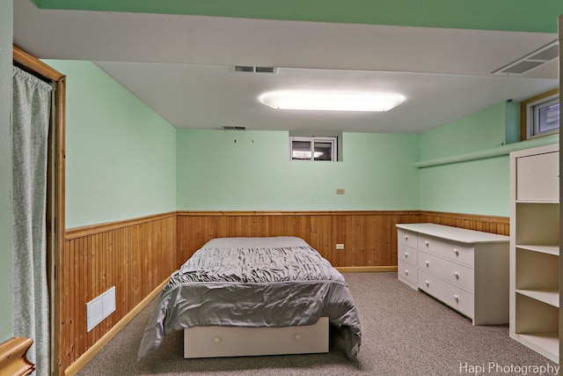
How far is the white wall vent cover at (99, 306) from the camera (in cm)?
210.2
